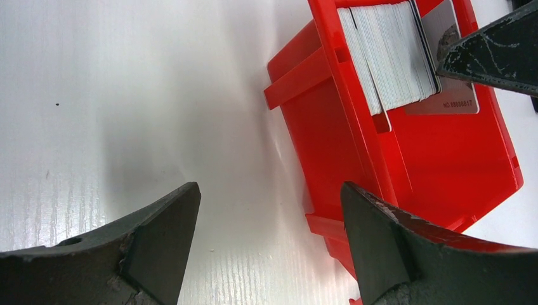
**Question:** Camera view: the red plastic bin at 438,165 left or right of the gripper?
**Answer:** I'd say right.

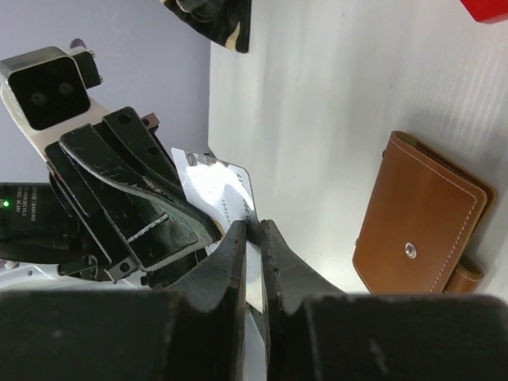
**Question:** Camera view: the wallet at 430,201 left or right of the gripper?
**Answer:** I'd say right.

